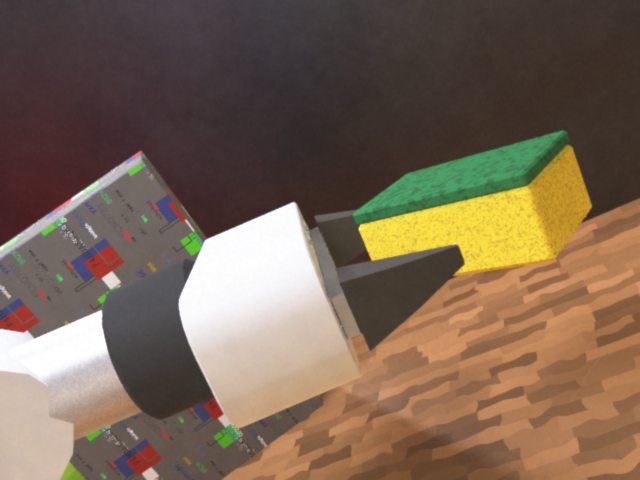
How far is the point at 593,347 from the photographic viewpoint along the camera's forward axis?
38.8 centimetres

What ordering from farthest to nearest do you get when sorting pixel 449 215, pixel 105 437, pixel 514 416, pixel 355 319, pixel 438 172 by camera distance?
pixel 105 437 → pixel 514 416 → pixel 438 172 → pixel 449 215 → pixel 355 319

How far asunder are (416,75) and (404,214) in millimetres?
419

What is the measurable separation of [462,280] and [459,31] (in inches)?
10.62

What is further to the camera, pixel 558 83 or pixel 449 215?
pixel 558 83

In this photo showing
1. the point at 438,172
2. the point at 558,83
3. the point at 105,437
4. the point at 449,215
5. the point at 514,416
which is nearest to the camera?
the point at 449,215

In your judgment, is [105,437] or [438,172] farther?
[105,437]

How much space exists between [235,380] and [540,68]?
0.532m

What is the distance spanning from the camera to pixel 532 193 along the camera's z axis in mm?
267

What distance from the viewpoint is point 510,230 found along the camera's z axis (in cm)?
27.8

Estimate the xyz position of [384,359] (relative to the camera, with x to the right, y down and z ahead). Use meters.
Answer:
(0.046, 0.085, 0.497)

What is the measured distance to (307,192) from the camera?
2.526 feet

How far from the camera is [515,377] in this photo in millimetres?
404

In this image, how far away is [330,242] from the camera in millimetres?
366

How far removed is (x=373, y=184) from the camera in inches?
29.68

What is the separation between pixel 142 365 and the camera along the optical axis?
28.7cm

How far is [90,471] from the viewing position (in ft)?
1.507

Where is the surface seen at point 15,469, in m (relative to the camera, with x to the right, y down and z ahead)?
(-0.128, 0.096, 0.292)

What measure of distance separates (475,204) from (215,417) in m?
0.270

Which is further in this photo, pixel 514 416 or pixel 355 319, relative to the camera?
pixel 514 416

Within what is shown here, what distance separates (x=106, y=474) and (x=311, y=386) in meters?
0.270

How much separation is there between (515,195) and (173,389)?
6.33 inches

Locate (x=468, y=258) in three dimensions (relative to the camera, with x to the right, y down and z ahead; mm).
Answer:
(63, 8, 294)
